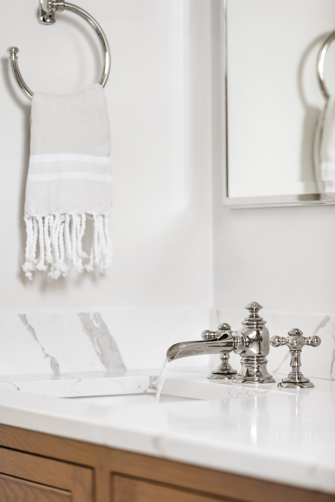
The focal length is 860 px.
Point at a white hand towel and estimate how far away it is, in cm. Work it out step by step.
Pixel: (69, 182)
Opposite edges: (64, 275), (72, 94)
Apparent size = sqrt((72 - 64)^2 + (275 - 94)^2) = 181 px
Physical size ≈ 34.3 cm
Depth = focal length * physical size / apparent size = 860 * 34.3 / 181 = 163.0 cm
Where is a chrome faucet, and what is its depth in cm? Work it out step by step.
Pixel: (235, 344)
Opposite edges: (171, 346), (268, 348)
Apparent size = sqrt((268 - 171)^2 + (348 - 346)^2) = 97 px
Physical size ≈ 17.2 cm
Depth = focal length * physical size / apparent size = 860 * 17.2 / 97 = 152.5 cm
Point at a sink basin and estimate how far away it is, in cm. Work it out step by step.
Pixel: (130, 399)
Opposite edges: (67, 398), (197, 399)
Apparent size = sqrt((197 - 67)^2 + (399 - 398)^2) = 130 px
Physical size ≈ 24.2 cm
Depth = focal length * physical size / apparent size = 860 * 24.2 / 130 = 160.1 cm
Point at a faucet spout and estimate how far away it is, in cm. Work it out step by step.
Pixel: (201, 347)
Opposite edges: (166, 353), (235, 341)
Apparent size = sqrt((235 - 166)^2 + (353 - 341)^2) = 70 px
Physical size ≈ 12.2 cm
Depth = focal length * physical size / apparent size = 860 * 12.2 / 70 = 149.9 cm
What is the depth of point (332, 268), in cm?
159.0
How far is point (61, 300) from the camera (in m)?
1.675
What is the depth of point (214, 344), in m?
1.497
